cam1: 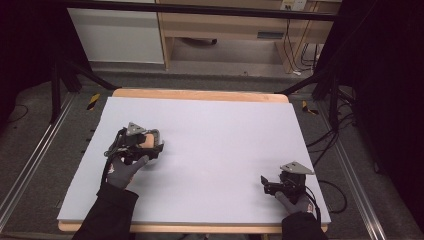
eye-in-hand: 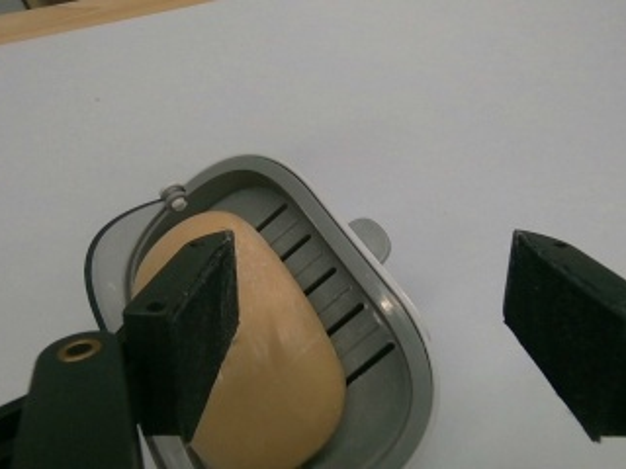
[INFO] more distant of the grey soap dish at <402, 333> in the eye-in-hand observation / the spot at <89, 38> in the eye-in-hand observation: the spot at <89, 38> in the eye-in-hand observation
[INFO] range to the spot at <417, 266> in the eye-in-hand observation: 0.204 m
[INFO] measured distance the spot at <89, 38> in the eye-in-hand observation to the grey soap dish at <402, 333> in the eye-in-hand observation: 0.290 m
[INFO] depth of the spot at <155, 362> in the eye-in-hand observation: 0.068 m
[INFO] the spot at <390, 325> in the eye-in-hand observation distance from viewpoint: 0.141 m
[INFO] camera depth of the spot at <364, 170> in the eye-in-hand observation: 0.235 m
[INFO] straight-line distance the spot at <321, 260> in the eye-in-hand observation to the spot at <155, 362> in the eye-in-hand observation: 0.097 m
